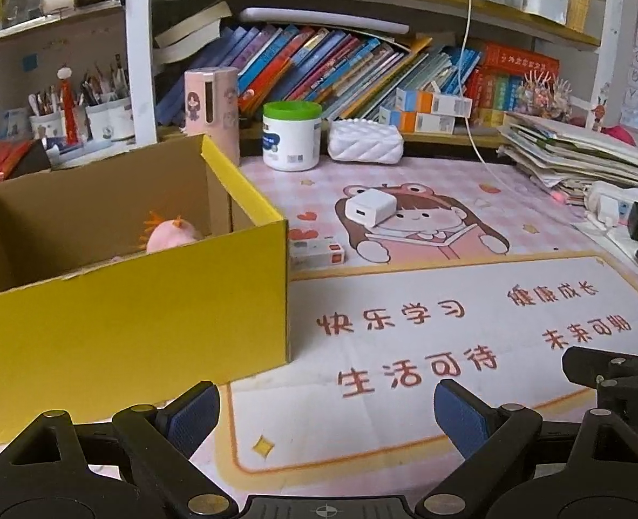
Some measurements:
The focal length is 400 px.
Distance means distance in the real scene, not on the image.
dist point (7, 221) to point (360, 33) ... 64 cm.
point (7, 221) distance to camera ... 31 cm.
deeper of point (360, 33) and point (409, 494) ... Point (360, 33).
